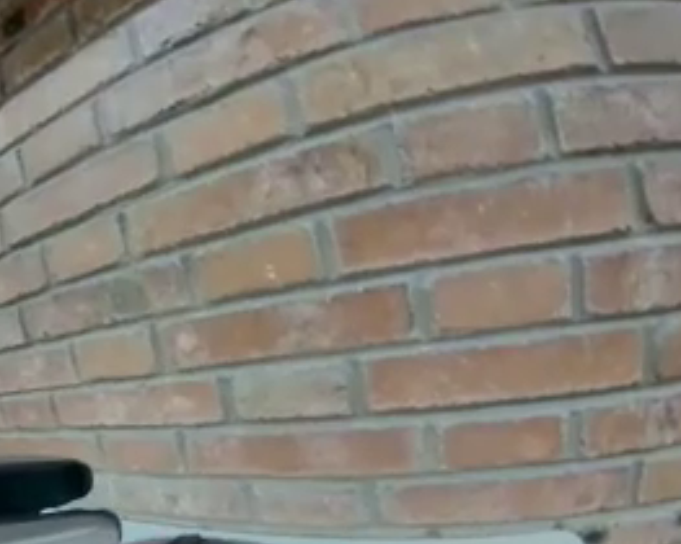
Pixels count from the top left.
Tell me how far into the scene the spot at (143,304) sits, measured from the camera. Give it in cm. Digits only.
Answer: 33.6
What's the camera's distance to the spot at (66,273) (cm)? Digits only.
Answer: 34.1
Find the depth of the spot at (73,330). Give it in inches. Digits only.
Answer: 13.6
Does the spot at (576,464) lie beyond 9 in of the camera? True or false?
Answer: true
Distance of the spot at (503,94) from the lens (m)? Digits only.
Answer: 0.289
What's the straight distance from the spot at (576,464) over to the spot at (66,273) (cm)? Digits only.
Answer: 51.3
